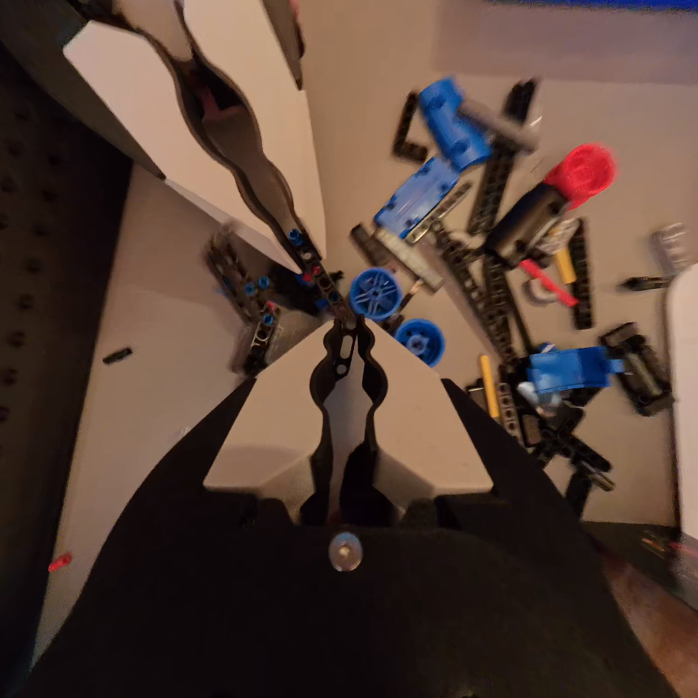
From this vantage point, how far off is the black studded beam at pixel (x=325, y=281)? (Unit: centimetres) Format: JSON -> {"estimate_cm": 14.7}
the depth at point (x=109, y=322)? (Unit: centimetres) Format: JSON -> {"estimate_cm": 18.7}
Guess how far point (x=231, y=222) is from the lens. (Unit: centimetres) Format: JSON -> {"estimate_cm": 12.8}
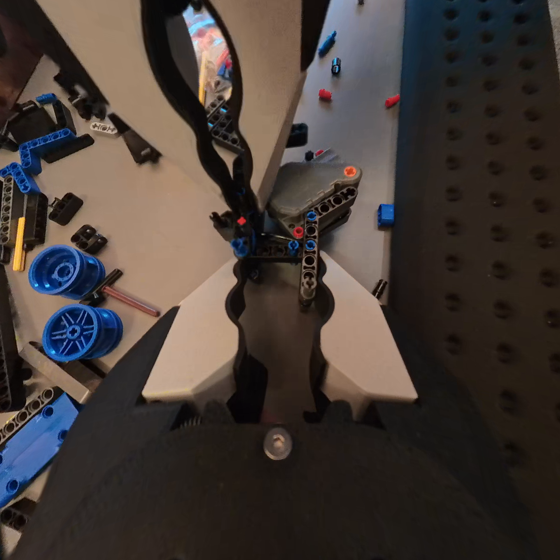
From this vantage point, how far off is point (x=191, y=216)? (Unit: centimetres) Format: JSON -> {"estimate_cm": 16.5}
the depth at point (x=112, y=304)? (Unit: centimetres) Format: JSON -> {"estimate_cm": 15.2}
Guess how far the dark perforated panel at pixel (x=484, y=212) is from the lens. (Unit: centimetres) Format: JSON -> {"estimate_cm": 13.4}
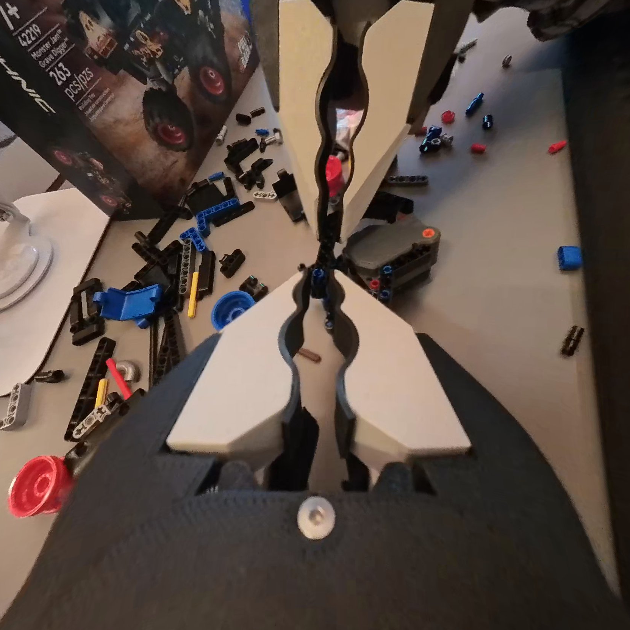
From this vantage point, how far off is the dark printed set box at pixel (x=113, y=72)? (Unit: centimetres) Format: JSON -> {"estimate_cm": 21.6}
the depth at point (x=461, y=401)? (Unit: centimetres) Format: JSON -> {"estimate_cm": 7.3}
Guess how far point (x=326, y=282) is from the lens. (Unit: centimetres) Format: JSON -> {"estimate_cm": 14.2}
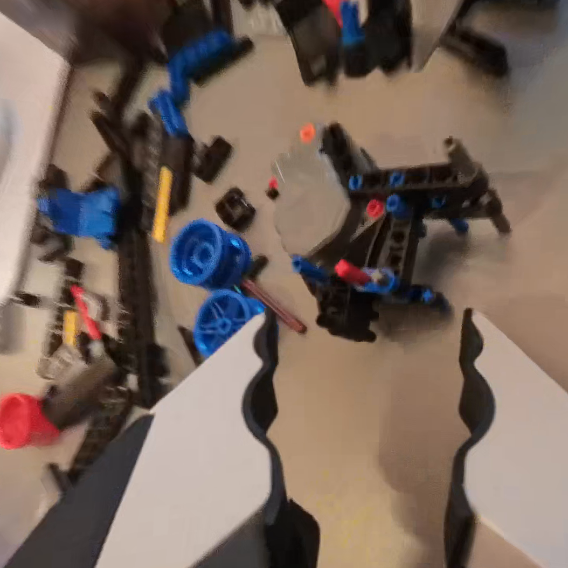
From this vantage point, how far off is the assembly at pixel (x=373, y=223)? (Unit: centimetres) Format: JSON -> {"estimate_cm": 14.9}
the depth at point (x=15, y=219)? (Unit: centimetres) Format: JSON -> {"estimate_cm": 34.0}
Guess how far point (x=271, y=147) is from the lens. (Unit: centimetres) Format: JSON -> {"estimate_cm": 23.0}
